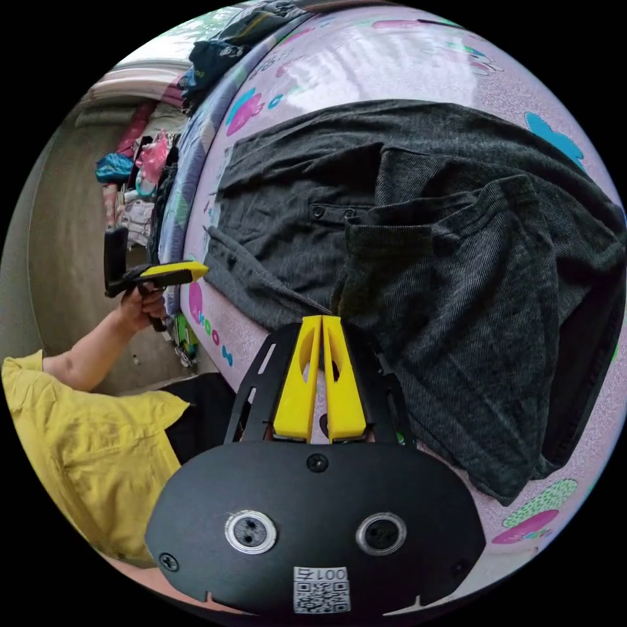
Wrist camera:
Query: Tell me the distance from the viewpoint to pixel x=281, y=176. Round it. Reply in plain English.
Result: Pixel x=281, y=176 sits about 18 cm away.
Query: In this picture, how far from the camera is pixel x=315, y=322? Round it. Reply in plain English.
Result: Somewhere near 11 cm.
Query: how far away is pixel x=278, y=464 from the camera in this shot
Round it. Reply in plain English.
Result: Roughly 4 cm.
